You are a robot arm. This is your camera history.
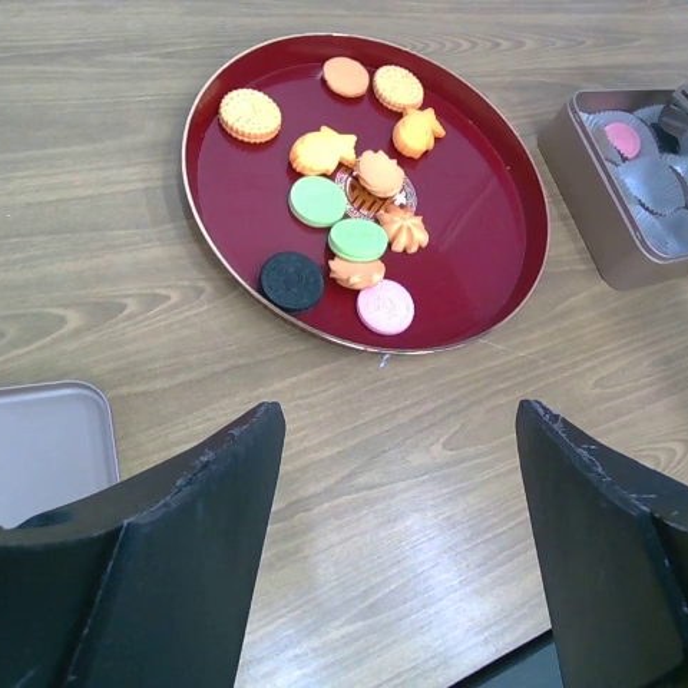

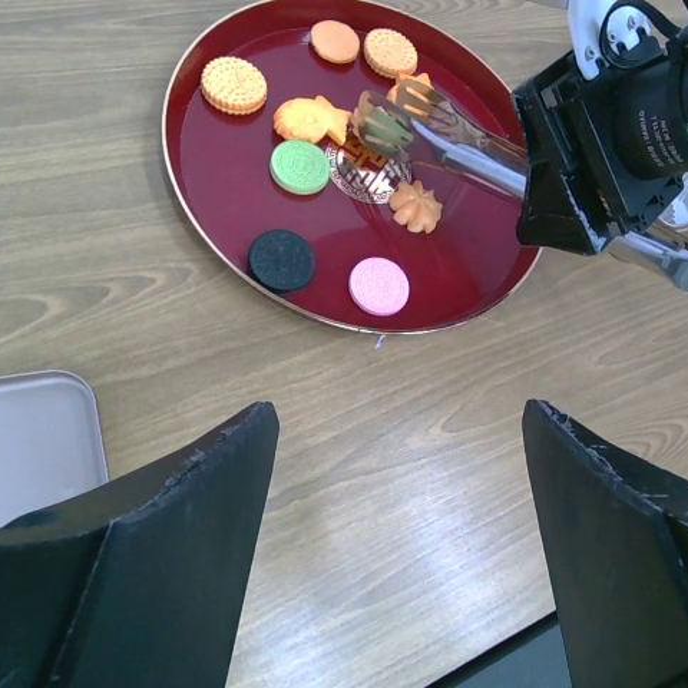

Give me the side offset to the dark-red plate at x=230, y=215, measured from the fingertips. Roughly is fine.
12 cm to the left.
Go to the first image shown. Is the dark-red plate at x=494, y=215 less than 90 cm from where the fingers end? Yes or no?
Yes.
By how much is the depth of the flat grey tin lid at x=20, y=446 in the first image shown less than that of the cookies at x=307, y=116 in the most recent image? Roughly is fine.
11 cm.
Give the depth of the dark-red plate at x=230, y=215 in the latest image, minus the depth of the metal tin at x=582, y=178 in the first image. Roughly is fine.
-13 cm.
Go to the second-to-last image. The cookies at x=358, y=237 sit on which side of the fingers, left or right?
Left.
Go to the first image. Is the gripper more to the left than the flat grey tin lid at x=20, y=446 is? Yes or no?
No.
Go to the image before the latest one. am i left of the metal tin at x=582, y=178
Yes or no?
Yes.
